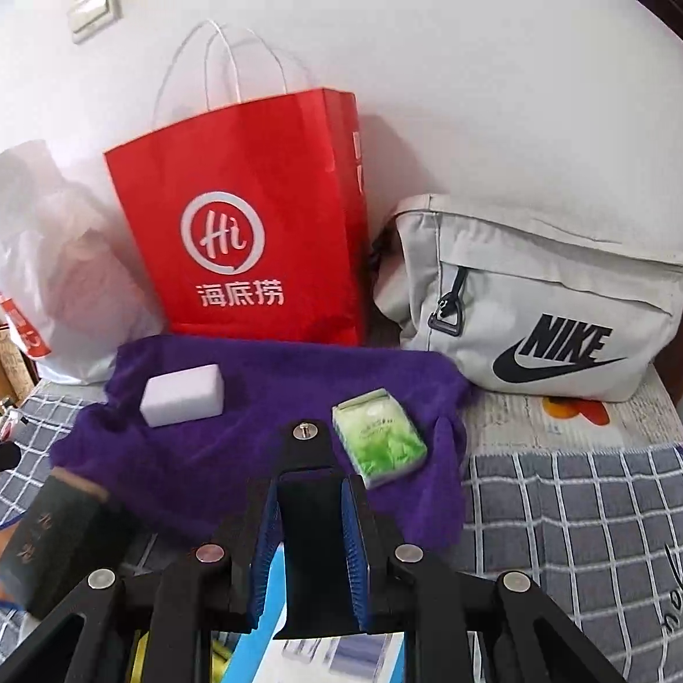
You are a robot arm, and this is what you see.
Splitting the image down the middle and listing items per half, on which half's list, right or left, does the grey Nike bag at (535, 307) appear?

Right.

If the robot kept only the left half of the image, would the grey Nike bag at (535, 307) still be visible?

No.

